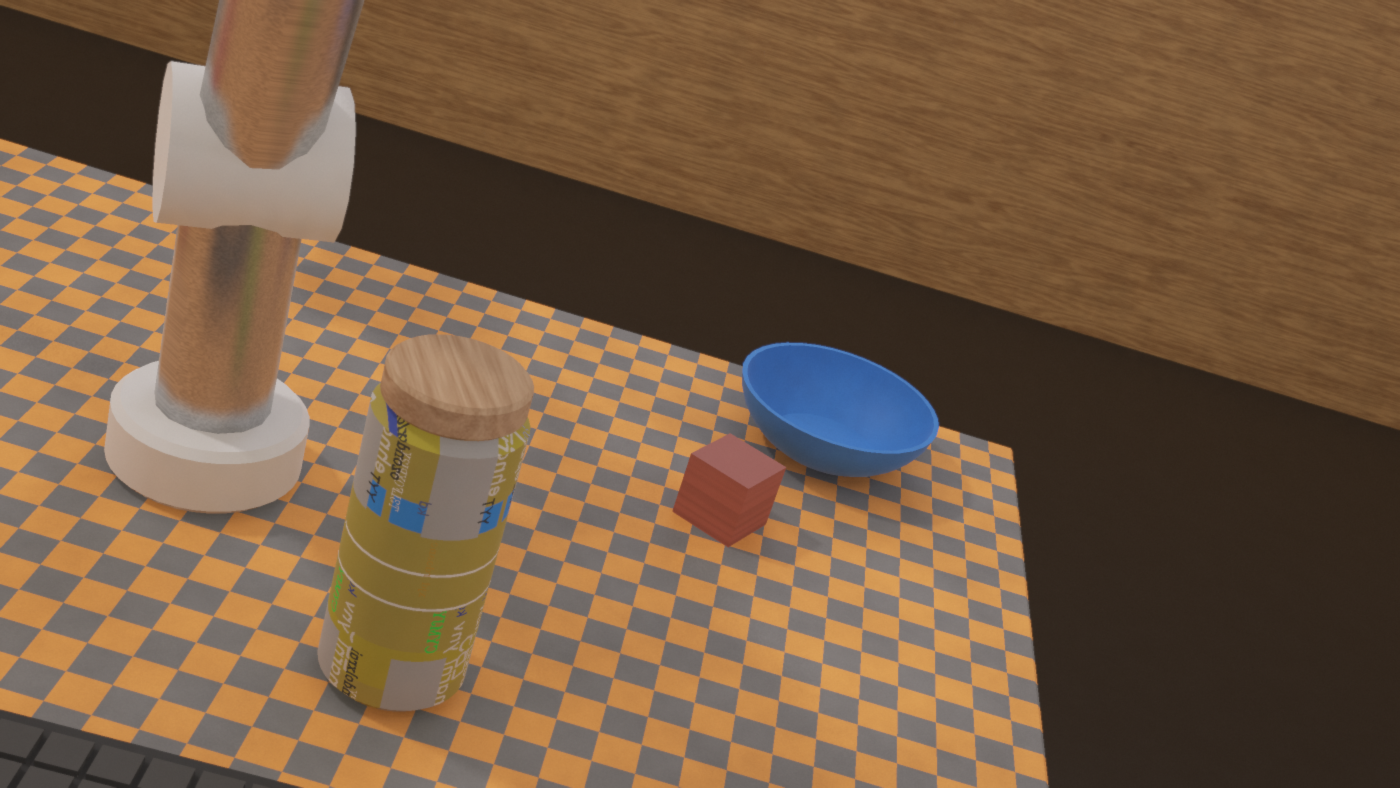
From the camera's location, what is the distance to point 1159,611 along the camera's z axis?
2732 millimetres

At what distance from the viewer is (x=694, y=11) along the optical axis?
11.291 feet

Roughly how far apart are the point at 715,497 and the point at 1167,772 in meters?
1.693

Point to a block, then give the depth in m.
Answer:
[728, 489], 0.864 m

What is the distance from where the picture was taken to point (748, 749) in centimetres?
73.8

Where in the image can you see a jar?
(425, 521)

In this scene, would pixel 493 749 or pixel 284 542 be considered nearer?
pixel 493 749

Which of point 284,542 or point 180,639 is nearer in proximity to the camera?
point 180,639

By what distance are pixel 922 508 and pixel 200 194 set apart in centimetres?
45.9

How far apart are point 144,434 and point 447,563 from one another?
7.60 inches

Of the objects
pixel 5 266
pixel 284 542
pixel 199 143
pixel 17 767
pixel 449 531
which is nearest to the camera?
pixel 17 767

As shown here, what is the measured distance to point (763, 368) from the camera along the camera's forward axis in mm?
1006

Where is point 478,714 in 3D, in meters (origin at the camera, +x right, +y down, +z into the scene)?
(-0.095, 0.137, 0.709)

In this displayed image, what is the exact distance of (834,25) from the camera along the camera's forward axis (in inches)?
134.81

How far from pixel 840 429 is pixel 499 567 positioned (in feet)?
0.939

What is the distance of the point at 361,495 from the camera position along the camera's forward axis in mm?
653

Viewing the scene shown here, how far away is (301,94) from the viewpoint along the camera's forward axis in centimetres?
67.0

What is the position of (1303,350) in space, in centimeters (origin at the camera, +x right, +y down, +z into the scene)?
(132.9, -9.6, 364.3)

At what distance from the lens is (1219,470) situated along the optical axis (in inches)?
128.49
